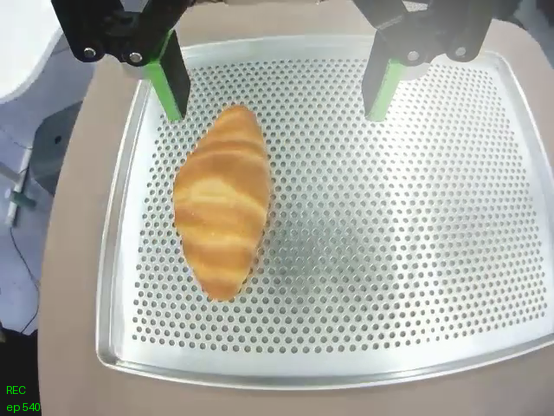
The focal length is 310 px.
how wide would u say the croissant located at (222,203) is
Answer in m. 0.066 metres
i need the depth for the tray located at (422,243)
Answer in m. 0.218 metres
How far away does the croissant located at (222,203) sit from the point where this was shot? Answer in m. 0.191 metres
